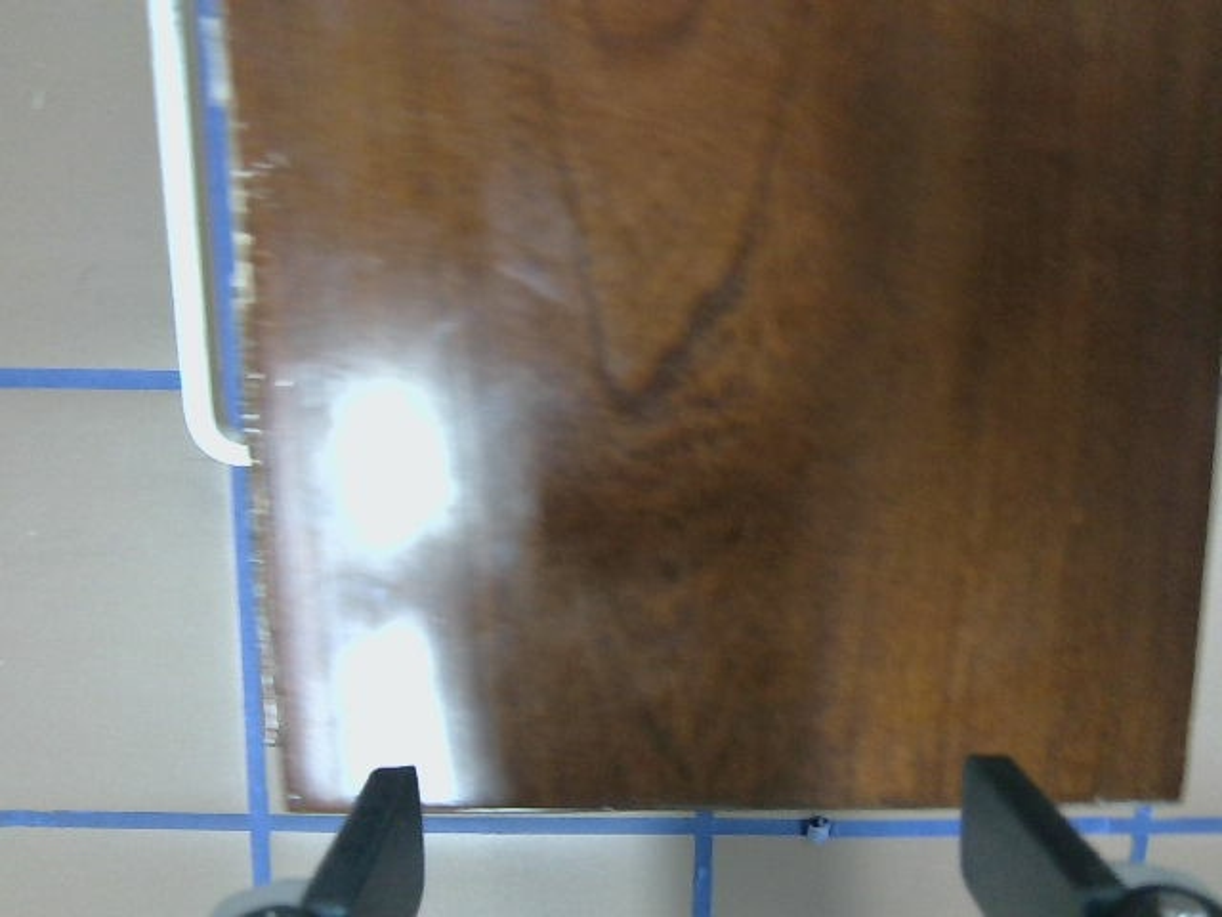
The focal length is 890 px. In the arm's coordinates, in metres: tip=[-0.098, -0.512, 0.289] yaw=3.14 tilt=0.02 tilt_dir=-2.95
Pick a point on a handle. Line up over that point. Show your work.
Handle: pixel (193, 285)
Where the gripper would land: (657, 635)
Gap right in the picture ~ -0.144 m
Gap up in the picture ~ 0.104 m
Picture right, in the arm's axes = (cos(yaw), sin(yaw)) = (cos(3.14), sin(3.14)) = (-1.000, 0.002)
Picture up, in the arm's axes = (-sin(yaw), cos(yaw)) = (-0.002, -1.000)
Move = gap right * picture right + gap up * picture up = -0.144 * (-1.000, 0.002) + 0.104 * (-0.002, -1.000) = (0.144, -0.104) m
Target = tip + move = (-0.098, -0.512) + (0.144, -0.104) = (0.046, -0.616) m
Distance to move = sqrt(0.144**2 + (-0.104)**2) = 0.178 m
Lined up before moving (within 0.02 m)? 0.178 >= 0.02, so no
